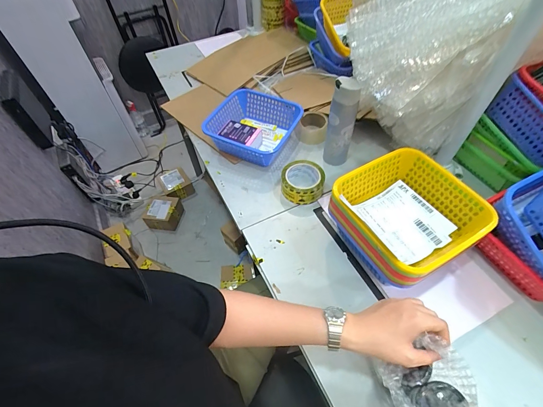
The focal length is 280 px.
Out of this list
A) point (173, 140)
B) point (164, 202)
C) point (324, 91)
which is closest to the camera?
point (324, 91)

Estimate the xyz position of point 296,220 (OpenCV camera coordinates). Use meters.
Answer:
(0.058, 0.040, 0.664)

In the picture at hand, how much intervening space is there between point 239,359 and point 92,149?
159.4cm

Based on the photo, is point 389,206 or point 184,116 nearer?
point 389,206

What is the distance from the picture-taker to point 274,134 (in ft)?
2.740

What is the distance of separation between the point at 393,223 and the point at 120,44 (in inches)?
70.31

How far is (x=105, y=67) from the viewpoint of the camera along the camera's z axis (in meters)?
1.578

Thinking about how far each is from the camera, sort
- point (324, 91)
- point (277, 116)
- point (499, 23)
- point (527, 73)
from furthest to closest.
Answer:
point (324, 91) > point (277, 116) > point (527, 73) > point (499, 23)

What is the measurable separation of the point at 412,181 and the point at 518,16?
316mm

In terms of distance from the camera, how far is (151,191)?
5.332ft

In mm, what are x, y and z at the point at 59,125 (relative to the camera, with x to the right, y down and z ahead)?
(-1029, -378, 1376)

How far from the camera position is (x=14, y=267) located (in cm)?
19.9

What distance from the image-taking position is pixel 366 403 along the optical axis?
0.454 m

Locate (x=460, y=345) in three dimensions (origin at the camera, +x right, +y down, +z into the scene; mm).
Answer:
(336, 253, 503)

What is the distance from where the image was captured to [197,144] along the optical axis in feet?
2.735

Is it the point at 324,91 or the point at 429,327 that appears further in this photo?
the point at 324,91

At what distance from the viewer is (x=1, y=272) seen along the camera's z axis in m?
0.191

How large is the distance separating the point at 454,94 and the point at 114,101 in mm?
1615

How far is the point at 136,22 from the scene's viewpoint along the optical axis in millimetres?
1487

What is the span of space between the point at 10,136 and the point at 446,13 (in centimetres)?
129.2

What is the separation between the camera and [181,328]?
28.8 centimetres

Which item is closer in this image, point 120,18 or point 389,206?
point 389,206

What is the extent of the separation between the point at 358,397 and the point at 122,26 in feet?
6.393
